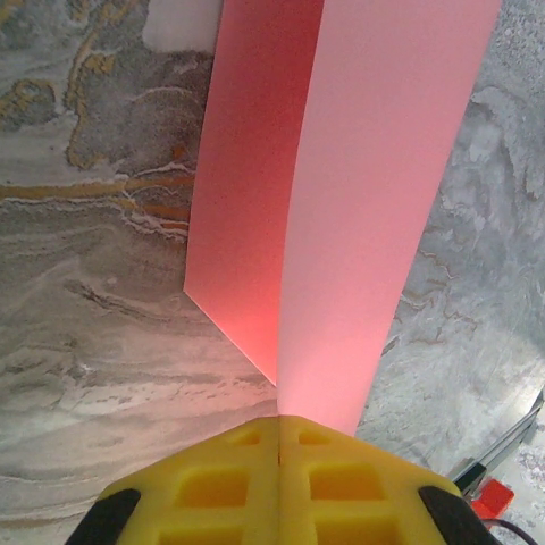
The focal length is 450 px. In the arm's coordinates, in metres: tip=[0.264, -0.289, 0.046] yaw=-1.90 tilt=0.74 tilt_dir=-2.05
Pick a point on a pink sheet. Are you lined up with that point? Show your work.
Pink sheet: pixel (354, 170)
Spot straight below the gripper: (190, 361)
Error right in the image ≈ 0.029 m
Error up in the image ≈ 0.049 m
Image right, in the arm's axes = (cos(yaw), sin(yaw)) = (cos(-1.90), sin(-1.90)) = (-0.323, -0.946)
Image up, in the arm's axes = (-sin(yaw), cos(yaw)) = (0.946, -0.323)
Move = error right × image right + error up × image up = 0.029 × (-0.323, -0.946) + 0.049 × (0.946, -0.323) = (0.037, -0.043) m
New position = tip + move = (0.264, -0.289) + (0.037, -0.043) = (0.301, -0.332) m
Length of the move = √(0.037² + (-0.043)²) = 0.057 m
Lined up (within 0.02 m)? 0.057 ≥ 0.02, so no
